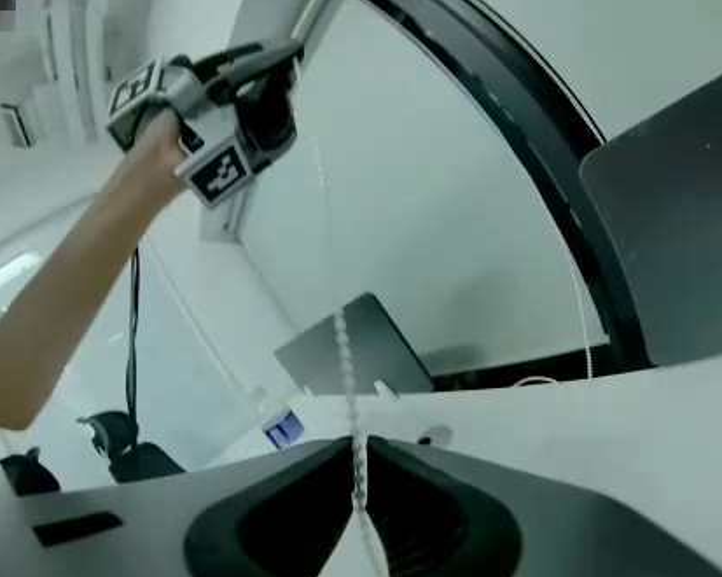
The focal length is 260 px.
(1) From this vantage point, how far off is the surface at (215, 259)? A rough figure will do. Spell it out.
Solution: one hundred thirty-four centimetres
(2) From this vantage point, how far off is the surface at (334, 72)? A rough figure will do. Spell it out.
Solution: sixty-one centimetres
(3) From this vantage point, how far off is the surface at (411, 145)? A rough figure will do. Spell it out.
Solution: fifty-nine centimetres
